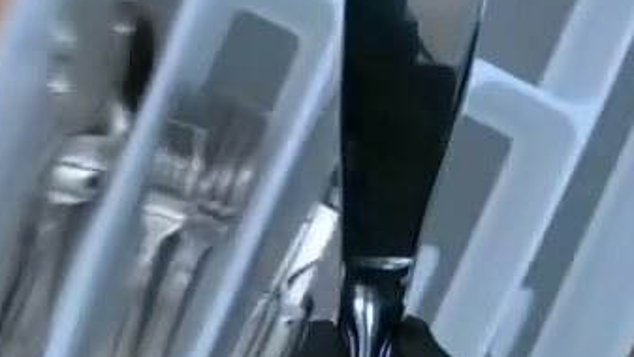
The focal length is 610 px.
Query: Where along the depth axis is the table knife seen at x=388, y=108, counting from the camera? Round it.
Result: roughly 10 cm
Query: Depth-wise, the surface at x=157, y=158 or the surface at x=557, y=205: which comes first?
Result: the surface at x=157, y=158
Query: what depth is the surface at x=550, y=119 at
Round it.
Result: roughly 29 cm
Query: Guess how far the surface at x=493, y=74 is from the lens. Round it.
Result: roughly 28 cm
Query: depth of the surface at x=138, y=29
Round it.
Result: roughly 26 cm
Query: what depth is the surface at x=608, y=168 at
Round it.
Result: roughly 33 cm
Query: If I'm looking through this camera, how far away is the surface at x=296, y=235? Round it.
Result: roughly 30 cm
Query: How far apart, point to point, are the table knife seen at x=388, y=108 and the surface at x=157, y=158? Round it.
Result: roughly 20 cm
